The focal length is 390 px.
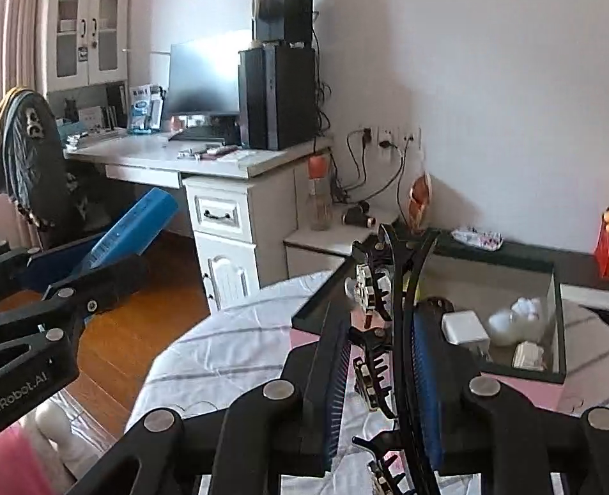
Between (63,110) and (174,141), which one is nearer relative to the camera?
(174,141)

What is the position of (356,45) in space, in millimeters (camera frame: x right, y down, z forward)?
(178, -769, 1361)

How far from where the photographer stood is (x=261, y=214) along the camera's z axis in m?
1.265

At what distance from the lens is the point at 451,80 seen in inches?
48.46

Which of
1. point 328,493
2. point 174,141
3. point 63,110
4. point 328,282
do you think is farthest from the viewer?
point 63,110

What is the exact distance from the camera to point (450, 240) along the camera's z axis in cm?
134.5

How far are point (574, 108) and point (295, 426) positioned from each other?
140.5 cm

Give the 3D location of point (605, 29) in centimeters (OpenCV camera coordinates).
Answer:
(96.6, -72.0, 86.8)

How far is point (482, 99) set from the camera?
119.8 cm

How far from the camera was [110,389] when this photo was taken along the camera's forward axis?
4.266 feet

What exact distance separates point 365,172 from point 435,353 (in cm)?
149.2

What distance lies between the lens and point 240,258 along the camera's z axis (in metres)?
1.319

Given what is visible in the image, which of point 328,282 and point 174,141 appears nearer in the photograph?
point 328,282

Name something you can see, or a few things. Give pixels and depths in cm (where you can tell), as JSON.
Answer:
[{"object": "black hair clip", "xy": [402, 355], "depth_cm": 9.9}, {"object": "open box", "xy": [523, 379]}]

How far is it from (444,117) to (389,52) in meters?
0.323

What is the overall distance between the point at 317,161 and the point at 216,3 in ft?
3.466

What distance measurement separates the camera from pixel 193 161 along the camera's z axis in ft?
4.201

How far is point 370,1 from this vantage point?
49.83 inches
